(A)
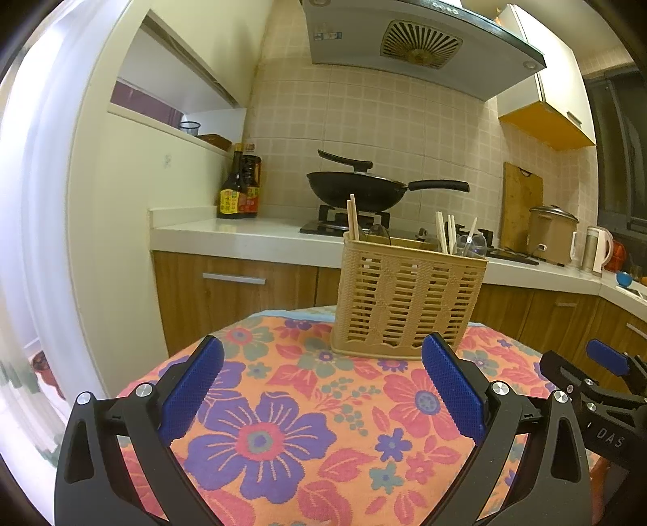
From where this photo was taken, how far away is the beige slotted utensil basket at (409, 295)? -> 27.8 cm
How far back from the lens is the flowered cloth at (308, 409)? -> 20.8 cm
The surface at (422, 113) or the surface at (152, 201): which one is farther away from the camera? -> the surface at (422, 113)
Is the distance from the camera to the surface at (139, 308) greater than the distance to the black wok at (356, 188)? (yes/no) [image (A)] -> no
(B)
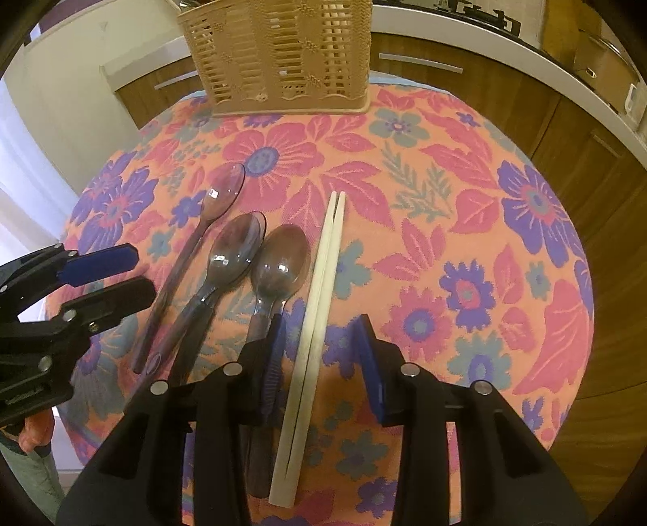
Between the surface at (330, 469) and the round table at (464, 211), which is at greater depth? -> the round table at (464, 211)
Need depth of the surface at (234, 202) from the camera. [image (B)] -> 17.6 cm
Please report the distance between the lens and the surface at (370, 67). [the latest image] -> 31.9 cm
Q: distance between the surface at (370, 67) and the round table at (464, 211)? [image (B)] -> 33.3 cm
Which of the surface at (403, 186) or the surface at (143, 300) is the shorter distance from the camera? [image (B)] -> the surface at (143, 300)
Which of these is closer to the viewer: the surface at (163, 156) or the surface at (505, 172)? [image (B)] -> the surface at (505, 172)
